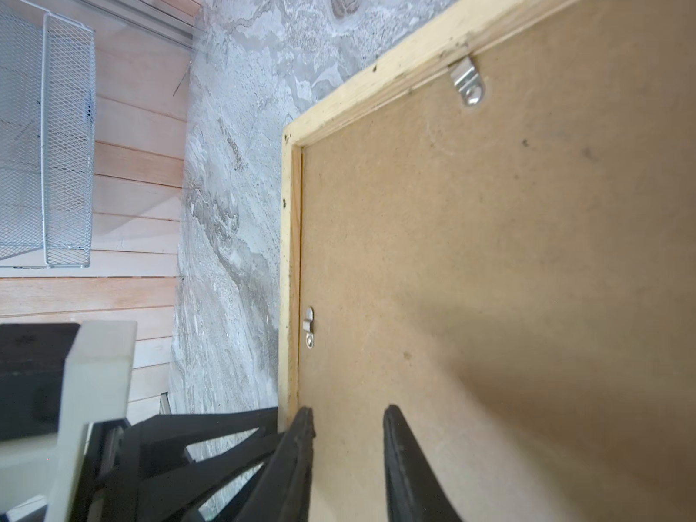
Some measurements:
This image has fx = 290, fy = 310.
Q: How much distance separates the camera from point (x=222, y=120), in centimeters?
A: 36.0 centimeters.
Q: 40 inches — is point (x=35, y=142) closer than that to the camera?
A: Yep.
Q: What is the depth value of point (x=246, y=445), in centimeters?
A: 16.5 centimeters.
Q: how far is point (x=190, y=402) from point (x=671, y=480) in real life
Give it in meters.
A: 0.538 meters.
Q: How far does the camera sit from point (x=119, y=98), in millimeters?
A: 523 millimeters.
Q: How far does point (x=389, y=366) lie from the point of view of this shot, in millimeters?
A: 133 millimeters.
